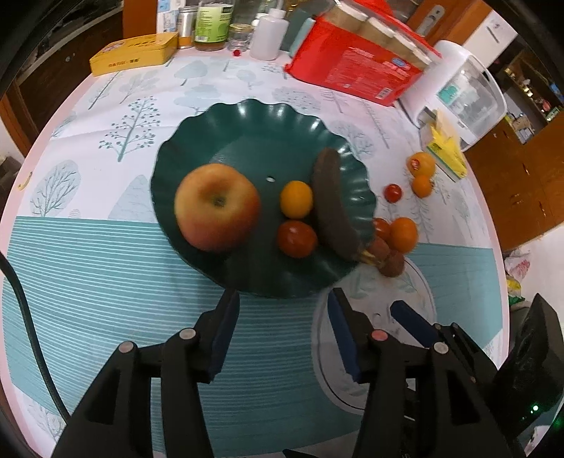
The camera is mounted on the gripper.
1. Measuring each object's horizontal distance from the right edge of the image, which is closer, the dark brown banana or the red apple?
the dark brown banana
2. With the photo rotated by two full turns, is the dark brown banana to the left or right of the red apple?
right
